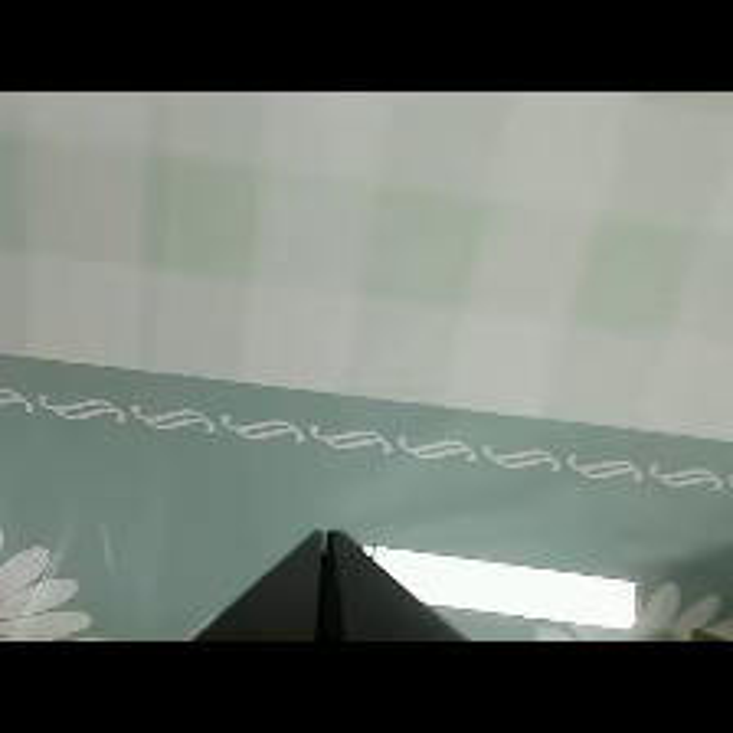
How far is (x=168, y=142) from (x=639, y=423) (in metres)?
0.224

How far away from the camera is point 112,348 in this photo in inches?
11.59

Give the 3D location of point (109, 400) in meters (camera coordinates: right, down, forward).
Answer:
(-0.084, -0.003, 0.304)

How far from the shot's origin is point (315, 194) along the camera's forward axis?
0.900 feet

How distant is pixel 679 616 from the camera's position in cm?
36.2

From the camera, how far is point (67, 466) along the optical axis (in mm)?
314

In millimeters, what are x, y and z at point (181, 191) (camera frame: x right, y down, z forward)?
(-50, -78, 272)

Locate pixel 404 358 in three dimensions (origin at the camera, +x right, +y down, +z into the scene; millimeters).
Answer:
(35, -20, 304)

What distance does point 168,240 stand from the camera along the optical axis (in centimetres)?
27.9

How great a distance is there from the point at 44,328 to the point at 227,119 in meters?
0.106

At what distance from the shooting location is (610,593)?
0.355 metres

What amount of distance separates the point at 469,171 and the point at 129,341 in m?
0.144

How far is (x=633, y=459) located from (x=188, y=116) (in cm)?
23.2

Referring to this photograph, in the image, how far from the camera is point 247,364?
0.301m

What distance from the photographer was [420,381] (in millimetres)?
309

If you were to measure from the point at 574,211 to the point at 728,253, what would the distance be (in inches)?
2.55

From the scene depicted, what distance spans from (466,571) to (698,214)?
177mm

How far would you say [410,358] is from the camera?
0.304 m
